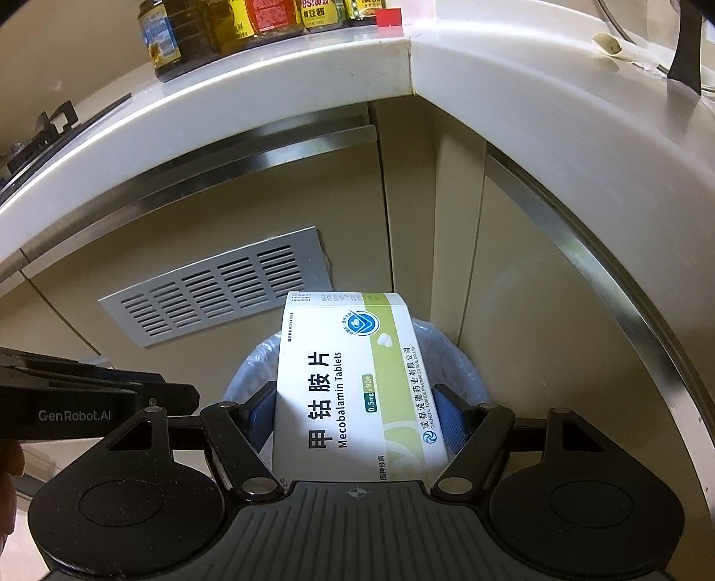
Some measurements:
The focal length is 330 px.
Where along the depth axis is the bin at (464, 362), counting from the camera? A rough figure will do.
around 281 mm
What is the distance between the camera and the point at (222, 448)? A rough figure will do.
around 70 mm
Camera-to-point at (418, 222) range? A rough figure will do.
around 285 mm
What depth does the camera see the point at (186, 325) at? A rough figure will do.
around 311 mm
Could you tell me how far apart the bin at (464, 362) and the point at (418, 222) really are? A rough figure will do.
around 130 mm
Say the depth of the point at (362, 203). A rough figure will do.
around 258 mm
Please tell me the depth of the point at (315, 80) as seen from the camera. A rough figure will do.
around 159 mm
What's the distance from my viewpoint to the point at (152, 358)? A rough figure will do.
around 336 mm
